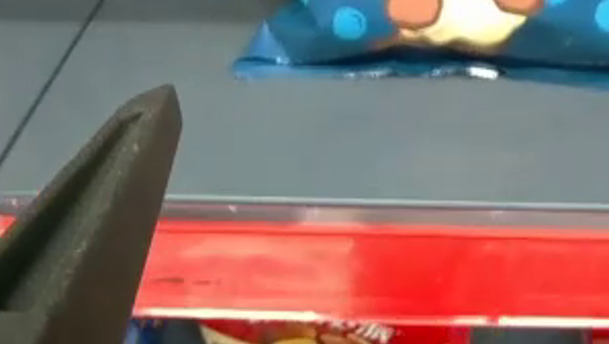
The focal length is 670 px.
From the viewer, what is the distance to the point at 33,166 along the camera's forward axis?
300 mm

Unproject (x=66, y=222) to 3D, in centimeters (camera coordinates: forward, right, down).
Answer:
(9.5, -3.1, 0.6)

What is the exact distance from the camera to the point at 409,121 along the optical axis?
11.87 inches

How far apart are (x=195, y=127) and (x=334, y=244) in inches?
3.36

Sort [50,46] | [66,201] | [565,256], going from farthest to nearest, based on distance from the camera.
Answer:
[50,46]
[565,256]
[66,201]

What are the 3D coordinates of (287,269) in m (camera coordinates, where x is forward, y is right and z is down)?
(0.280, -0.006, 0.039)

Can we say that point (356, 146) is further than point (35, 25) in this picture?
No

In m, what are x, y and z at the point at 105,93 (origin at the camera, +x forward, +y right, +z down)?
(0.331, -0.093, -0.038)

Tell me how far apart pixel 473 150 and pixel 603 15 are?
86 mm

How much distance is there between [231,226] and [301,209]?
1.13 inches

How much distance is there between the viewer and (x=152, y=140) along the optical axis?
0.368ft

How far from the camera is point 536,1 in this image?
0.902 feet

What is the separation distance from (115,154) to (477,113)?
22.5cm

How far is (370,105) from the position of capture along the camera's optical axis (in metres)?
0.311

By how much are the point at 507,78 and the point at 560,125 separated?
0.128 ft

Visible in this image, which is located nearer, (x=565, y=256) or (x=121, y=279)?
(x=121, y=279)

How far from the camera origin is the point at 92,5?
387mm

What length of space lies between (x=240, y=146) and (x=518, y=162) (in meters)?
0.120

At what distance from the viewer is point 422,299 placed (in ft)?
0.912

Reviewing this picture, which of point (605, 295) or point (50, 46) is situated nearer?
point (605, 295)

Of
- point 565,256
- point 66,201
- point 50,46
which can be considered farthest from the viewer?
point 50,46

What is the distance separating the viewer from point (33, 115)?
0.323 meters

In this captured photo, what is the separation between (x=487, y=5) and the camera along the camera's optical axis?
0.904ft
